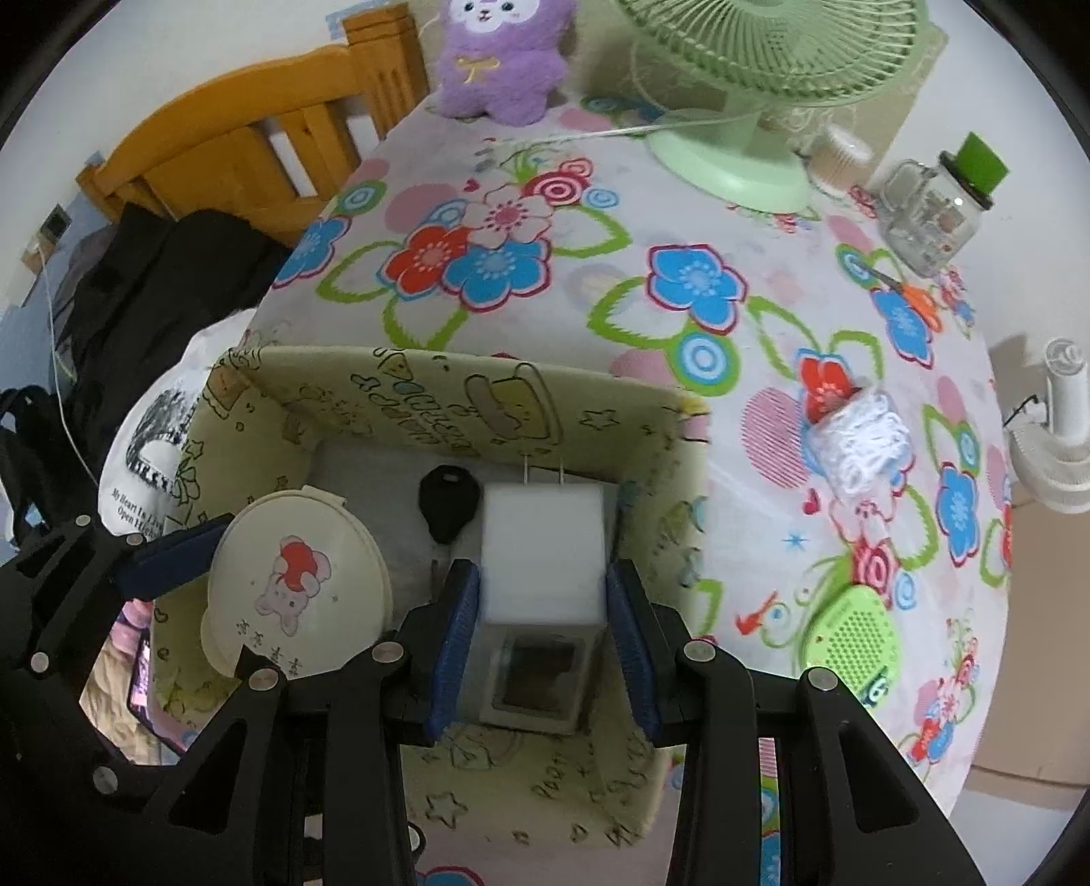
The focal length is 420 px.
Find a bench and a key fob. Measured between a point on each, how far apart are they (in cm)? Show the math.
Bench: pixel (613, 225), depth ~ 27.3 cm
Key fob: pixel (447, 501), depth ~ 20.9 cm
Offset across the image ~ 22.1 cm
Depth offset = 27.3 - 20.9 = 6.4 cm
Straight-line distance = sqrt(offset across the image**2 + depth offset**2) = sqrt(22.1**2 + 6.4**2) = 23.0 cm
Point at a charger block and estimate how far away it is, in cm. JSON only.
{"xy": [541, 538], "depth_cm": 13.0}
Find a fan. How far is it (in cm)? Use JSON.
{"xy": [736, 163], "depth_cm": 27.6}
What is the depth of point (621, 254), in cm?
26.4
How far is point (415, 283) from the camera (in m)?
0.260
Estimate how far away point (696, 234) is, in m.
0.272
